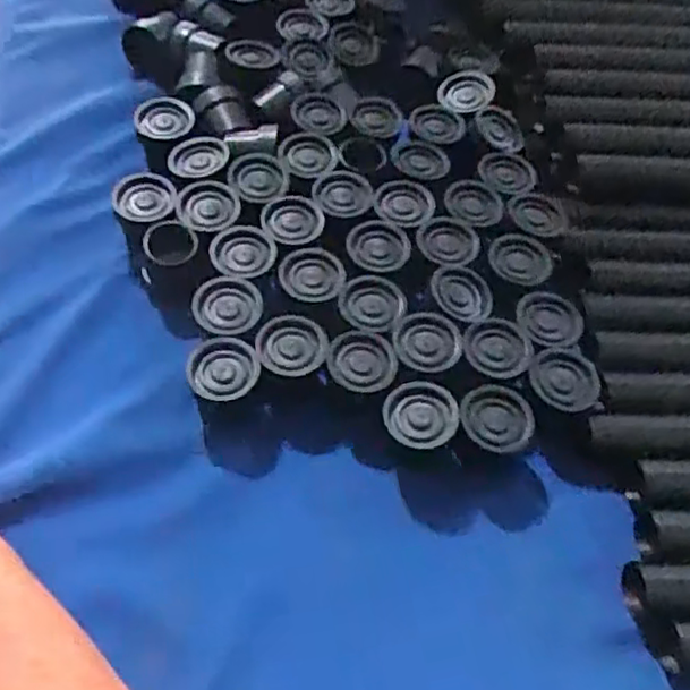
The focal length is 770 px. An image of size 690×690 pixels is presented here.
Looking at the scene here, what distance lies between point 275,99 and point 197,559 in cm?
28.0

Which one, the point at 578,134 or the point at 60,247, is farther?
the point at 578,134

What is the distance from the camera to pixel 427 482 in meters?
0.382

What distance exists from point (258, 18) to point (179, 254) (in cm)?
17.7

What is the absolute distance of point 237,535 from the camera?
1.196 feet

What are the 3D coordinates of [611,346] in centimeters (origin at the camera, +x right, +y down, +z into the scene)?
(14.5, 0.0, 42.3)

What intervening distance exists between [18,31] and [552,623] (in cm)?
51.2

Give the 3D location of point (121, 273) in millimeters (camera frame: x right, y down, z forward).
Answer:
(-123, -39, 419)

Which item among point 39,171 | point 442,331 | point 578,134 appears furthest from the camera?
point 578,134

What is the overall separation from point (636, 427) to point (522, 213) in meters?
0.140

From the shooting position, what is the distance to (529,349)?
0.401 m

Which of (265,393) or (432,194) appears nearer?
(265,393)

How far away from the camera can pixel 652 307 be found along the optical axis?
0.448 metres

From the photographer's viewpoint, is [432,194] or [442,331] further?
[432,194]

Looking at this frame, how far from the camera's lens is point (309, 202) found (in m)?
0.433

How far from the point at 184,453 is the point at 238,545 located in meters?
0.051

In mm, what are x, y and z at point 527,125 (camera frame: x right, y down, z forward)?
(122, -147, 511)

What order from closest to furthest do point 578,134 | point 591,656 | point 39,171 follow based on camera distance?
1. point 591,656
2. point 39,171
3. point 578,134

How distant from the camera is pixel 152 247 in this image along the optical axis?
41.6cm

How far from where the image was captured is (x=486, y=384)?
15.11 inches

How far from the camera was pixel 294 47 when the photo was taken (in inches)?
19.47

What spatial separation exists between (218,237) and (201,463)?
12.3 cm

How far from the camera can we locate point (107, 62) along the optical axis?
496 millimetres
